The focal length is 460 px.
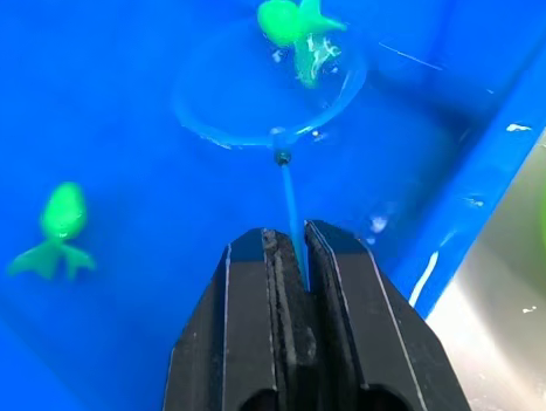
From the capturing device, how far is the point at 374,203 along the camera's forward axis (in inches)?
6.97

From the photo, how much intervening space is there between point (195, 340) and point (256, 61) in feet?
0.520

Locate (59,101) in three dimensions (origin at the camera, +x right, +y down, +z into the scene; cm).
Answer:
(-10.3, -5.0, 21.8)

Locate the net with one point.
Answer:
(269, 96)

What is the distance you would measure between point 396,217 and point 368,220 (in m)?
0.011

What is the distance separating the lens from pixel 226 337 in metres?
0.061

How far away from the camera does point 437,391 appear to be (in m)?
0.057

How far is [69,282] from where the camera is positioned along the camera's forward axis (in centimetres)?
17.7

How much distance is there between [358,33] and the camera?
18.6 centimetres

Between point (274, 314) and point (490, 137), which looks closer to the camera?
point (274, 314)

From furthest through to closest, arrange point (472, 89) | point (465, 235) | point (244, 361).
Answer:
1. point (472, 89)
2. point (465, 235)
3. point (244, 361)

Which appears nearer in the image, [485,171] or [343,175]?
[485,171]

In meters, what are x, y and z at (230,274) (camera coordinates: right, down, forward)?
(-0.006, 0.011, 0.070)

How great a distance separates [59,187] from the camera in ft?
0.646

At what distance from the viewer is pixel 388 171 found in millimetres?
180

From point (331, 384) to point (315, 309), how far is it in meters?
0.011

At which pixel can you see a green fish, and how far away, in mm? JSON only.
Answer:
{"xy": [292, 19], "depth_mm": 183}

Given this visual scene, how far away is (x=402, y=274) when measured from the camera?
111mm
